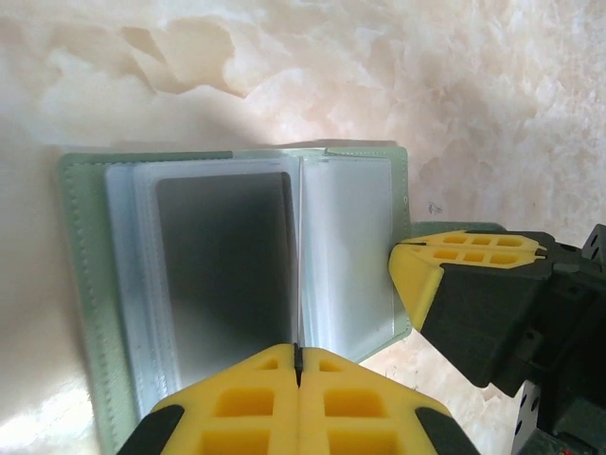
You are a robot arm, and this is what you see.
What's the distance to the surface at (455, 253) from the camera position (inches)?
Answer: 6.6
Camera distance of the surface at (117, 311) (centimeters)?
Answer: 11.9
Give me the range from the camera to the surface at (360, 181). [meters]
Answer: 0.181
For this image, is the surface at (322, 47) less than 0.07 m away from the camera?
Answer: no
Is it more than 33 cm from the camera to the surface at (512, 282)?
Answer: no
